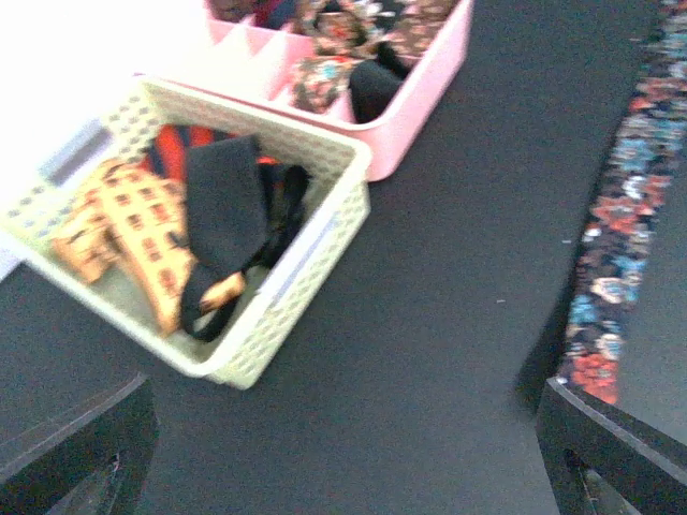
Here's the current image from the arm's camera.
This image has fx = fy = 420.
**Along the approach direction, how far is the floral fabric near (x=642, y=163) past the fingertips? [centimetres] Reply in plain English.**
Estimated 30.5 cm.

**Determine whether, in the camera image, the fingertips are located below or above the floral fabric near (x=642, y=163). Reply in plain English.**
In the camera image, the fingertips are below the floral fabric near (x=642, y=163).

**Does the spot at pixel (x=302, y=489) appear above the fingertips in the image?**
No.

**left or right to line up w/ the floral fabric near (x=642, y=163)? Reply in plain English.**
That's right.

